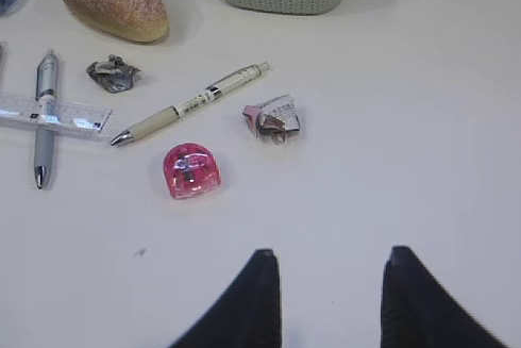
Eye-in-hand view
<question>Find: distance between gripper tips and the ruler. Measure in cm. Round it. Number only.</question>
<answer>37</answer>
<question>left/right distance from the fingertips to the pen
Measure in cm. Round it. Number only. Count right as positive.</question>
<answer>-11</answer>
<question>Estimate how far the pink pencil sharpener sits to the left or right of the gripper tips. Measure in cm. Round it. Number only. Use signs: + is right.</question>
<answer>-9</answer>
